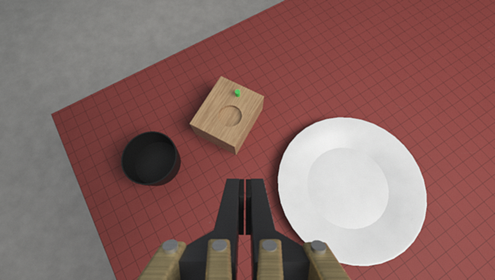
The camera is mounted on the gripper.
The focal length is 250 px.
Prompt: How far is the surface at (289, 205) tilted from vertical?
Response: 73°

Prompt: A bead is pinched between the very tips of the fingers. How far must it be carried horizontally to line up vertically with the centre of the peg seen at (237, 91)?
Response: 17cm

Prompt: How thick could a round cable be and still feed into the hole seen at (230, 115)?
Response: 3cm

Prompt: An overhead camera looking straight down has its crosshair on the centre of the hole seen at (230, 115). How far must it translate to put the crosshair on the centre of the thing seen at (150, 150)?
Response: 13cm

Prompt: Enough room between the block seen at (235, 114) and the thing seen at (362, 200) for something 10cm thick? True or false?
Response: false

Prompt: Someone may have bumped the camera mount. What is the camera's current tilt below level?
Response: 71°

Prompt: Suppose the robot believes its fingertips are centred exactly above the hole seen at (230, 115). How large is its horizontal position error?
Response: 14cm

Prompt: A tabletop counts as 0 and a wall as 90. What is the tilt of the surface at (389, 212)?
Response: 21°

